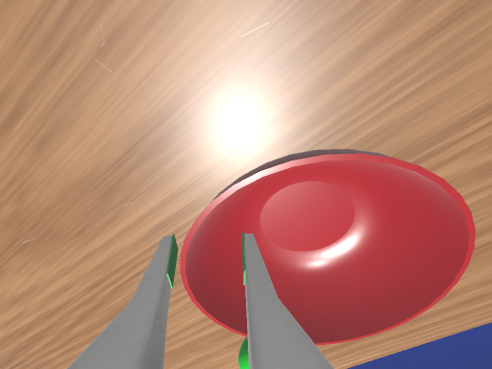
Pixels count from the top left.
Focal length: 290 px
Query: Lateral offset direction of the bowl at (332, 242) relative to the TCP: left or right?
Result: Right.
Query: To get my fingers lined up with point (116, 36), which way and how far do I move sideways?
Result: Left: 4.2 cm.
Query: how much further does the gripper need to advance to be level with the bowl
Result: Approx. 4.8 cm.
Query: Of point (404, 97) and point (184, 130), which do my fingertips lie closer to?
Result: Point (184, 130).
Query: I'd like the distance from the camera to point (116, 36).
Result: Approx. 13.9 cm.
